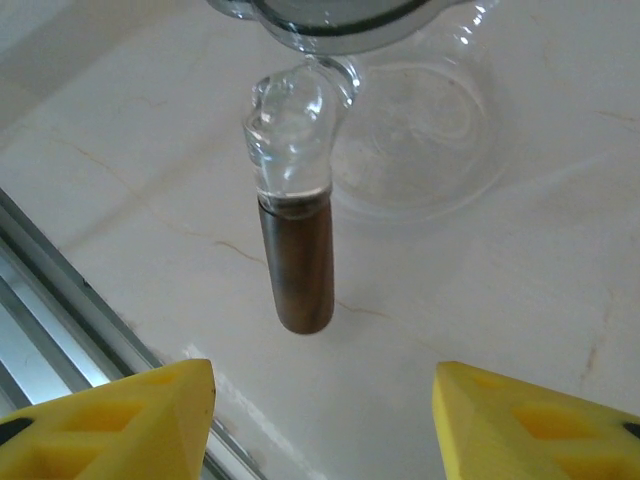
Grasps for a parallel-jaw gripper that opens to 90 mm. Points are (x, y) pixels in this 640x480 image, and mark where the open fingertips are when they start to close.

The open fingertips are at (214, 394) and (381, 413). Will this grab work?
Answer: No

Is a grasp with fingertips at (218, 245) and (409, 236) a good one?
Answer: Yes

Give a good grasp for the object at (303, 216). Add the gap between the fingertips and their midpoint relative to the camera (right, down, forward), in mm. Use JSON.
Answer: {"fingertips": [[249, 198], [360, 185]], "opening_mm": 39, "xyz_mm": [-5, -16, 132]}

